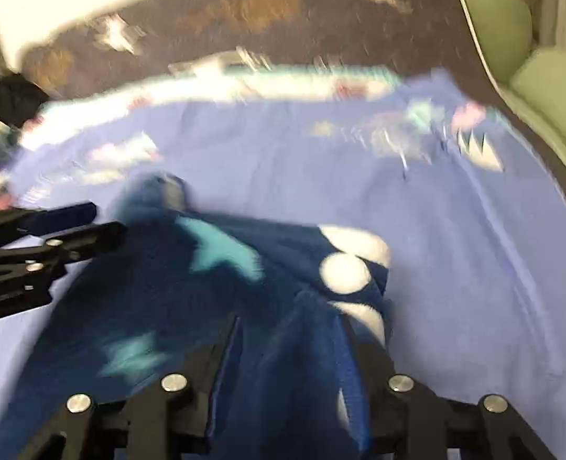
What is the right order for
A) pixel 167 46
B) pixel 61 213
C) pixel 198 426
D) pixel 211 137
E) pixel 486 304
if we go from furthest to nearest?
pixel 167 46
pixel 211 137
pixel 486 304
pixel 61 213
pixel 198 426

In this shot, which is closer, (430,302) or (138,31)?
(430,302)

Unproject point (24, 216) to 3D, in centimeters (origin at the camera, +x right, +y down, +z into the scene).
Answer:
(-13.3, -0.8, 12.6)

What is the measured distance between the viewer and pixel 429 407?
0.206ft

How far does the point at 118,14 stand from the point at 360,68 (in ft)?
3.319

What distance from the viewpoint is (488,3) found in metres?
0.756

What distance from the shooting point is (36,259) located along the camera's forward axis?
0.132 m

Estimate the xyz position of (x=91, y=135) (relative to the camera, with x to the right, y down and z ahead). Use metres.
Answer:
(-0.493, -0.246, 0.701)

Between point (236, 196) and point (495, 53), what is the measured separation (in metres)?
1.084

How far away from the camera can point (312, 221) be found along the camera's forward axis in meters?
0.286

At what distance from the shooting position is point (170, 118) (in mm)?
687

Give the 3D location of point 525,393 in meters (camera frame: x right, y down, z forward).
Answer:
(0.166, 0.110, 0.151)

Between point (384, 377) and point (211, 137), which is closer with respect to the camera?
point (384, 377)

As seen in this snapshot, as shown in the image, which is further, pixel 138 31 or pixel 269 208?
pixel 138 31

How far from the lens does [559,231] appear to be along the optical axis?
0.948 ft

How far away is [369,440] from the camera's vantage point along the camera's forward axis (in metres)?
0.059

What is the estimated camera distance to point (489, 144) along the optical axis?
0.380 meters

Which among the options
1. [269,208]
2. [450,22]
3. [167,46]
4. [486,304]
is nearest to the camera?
[486,304]

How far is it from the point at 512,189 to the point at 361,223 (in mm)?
235

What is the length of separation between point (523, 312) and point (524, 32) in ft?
4.037

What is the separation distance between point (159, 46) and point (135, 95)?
0.321 m

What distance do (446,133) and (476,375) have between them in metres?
0.359

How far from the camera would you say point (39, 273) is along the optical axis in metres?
0.128
